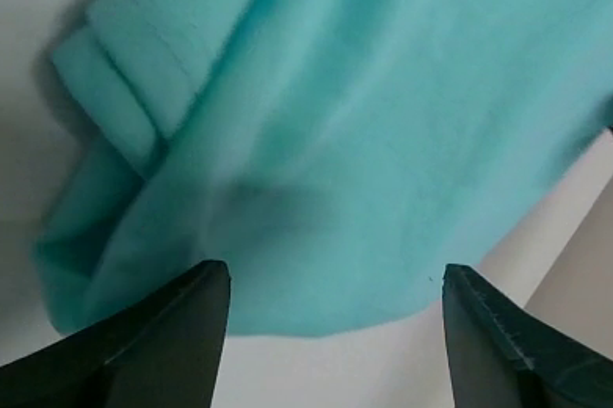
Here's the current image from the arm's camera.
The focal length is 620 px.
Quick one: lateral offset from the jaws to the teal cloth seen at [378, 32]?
right 0.011 m

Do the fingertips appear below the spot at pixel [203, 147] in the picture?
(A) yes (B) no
(A) yes

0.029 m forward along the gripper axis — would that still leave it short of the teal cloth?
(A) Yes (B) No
(A) Yes

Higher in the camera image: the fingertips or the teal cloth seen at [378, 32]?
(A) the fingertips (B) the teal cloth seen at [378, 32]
(B) the teal cloth seen at [378, 32]

